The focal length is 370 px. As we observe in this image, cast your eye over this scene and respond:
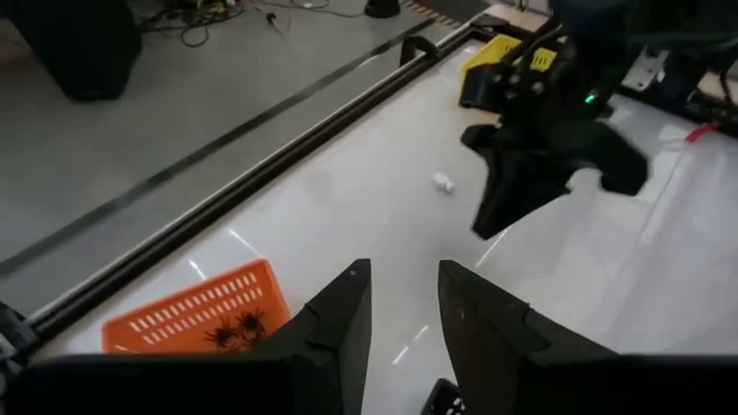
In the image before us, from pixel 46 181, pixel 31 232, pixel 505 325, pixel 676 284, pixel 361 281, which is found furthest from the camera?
pixel 46 181

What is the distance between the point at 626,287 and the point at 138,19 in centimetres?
322.4

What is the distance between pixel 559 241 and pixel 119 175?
1860mm

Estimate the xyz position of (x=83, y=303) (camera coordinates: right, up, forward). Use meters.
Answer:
(-0.306, -0.098, 0.392)

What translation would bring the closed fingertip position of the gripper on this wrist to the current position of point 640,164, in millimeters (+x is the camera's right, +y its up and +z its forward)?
(164, 50, 130)

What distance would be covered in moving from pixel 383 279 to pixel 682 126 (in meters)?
0.560

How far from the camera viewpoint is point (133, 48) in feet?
7.518

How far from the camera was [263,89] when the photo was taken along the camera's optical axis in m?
2.159

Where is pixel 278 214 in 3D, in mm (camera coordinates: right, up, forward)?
(-120, -5, 480)

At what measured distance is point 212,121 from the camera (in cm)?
195.7

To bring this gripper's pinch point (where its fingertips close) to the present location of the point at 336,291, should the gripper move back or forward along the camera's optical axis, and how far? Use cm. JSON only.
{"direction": "back", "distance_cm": 2.6}

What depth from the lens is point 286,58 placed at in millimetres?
2366

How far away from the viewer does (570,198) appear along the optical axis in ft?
1.636

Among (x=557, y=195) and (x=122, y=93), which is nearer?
(x=557, y=195)

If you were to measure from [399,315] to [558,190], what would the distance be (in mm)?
201

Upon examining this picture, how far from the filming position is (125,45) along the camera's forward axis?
2199mm

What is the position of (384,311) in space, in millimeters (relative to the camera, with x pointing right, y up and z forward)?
(13, -108, 400)

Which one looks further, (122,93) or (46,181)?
(122,93)

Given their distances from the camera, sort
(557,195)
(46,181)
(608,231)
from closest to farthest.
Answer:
(557,195) → (608,231) → (46,181)

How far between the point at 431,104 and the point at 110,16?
2.320 m

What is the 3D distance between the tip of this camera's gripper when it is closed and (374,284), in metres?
0.316

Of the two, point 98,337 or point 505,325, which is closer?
point 505,325

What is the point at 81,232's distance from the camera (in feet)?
4.867

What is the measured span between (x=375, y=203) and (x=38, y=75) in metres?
2.691

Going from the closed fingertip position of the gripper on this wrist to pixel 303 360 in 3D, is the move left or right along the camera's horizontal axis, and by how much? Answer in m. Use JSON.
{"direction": "left", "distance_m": 0.017}

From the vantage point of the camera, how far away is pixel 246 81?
7.219 feet

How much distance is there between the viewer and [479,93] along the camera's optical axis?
28.9cm
